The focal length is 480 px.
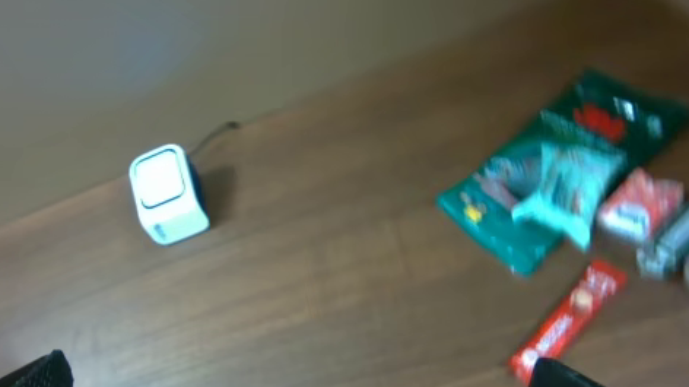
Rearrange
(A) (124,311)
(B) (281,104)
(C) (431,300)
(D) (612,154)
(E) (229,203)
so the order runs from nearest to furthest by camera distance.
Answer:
(C) (431,300), (D) (612,154), (A) (124,311), (E) (229,203), (B) (281,104)

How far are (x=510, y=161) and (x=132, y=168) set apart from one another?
1.754 feet

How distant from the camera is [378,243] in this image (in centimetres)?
61.6

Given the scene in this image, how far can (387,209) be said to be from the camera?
64.4 centimetres

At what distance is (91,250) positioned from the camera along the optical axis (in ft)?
2.405

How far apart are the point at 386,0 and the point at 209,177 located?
0.387 metres

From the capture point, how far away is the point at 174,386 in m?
0.562

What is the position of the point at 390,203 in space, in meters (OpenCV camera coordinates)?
(0.060, 0.014, 0.650)

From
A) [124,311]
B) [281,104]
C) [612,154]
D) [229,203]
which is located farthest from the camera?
[281,104]

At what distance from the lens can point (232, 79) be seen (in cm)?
74.6

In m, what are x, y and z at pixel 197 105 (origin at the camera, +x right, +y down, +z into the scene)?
(-0.243, -0.145, 0.765)

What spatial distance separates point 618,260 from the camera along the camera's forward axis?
1.754 feet

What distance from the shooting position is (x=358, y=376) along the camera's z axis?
522 millimetres

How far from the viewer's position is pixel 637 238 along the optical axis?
52.7 centimetres

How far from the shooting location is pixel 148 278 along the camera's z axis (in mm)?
672

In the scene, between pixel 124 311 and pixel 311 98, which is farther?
pixel 311 98

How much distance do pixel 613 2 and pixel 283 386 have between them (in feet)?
2.445

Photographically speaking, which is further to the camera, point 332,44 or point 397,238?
point 332,44

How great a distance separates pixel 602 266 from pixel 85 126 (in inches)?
29.33

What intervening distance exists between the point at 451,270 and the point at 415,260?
0.148 feet

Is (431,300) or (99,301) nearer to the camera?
(431,300)

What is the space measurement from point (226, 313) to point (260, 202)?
17.7 cm

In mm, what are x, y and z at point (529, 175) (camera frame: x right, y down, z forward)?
(225, -21, 607)
